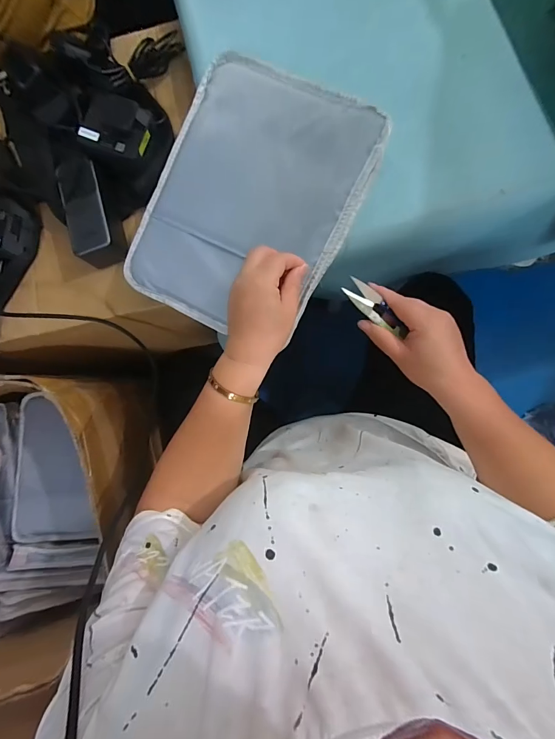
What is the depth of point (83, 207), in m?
0.463
